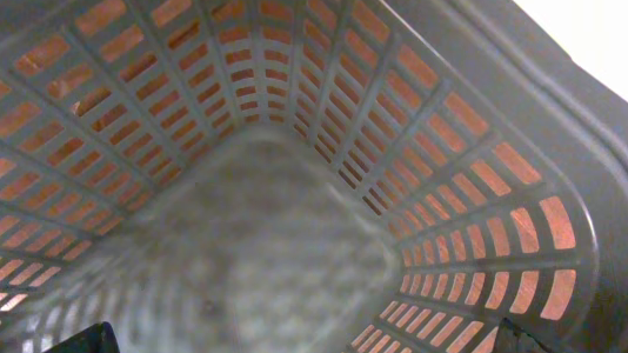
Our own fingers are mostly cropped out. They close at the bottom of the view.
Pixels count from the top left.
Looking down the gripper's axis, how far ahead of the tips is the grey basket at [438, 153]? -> 151 mm
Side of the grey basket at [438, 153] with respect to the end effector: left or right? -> Right
